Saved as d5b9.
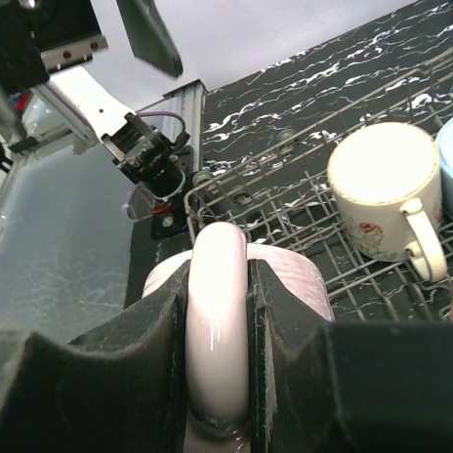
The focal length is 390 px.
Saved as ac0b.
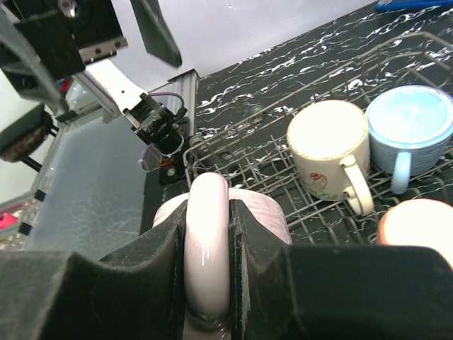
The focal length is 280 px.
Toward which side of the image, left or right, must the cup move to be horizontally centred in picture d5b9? left
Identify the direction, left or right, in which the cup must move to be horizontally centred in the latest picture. left
